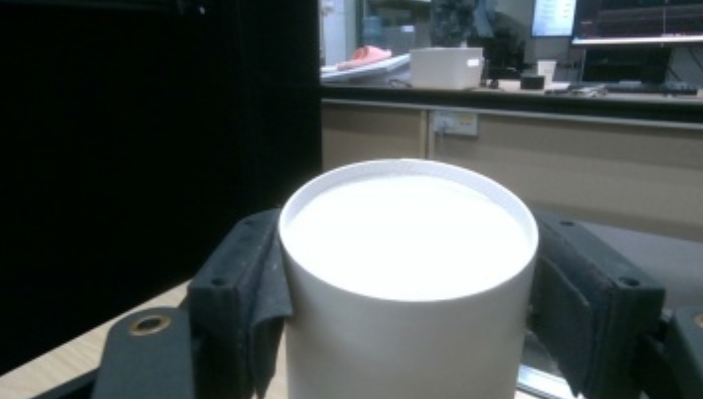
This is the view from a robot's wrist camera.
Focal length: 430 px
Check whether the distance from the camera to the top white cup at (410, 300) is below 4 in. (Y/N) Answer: Y.
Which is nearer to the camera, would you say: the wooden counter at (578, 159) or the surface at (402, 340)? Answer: surface at (402, 340)
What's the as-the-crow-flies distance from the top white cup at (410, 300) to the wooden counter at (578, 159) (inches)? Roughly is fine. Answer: 55
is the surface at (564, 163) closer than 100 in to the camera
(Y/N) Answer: Y.
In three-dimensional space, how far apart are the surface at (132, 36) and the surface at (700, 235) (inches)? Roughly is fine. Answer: 64
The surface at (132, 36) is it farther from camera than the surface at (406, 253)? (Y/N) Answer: Y.
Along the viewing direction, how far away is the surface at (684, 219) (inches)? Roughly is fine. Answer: 46
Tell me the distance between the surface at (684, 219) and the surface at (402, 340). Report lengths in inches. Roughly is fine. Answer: 56
